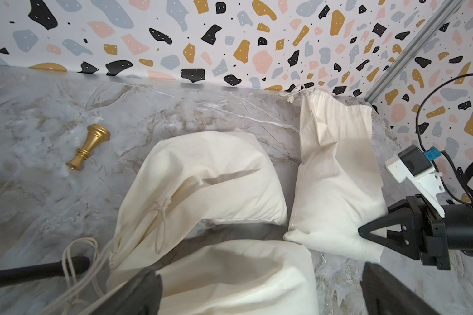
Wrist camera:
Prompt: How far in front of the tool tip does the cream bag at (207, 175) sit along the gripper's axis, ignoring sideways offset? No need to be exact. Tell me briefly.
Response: 165 mm or so.

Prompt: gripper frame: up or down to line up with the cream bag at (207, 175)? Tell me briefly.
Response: It's down in the gripper's frame.

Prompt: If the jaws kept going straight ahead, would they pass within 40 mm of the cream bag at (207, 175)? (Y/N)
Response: N

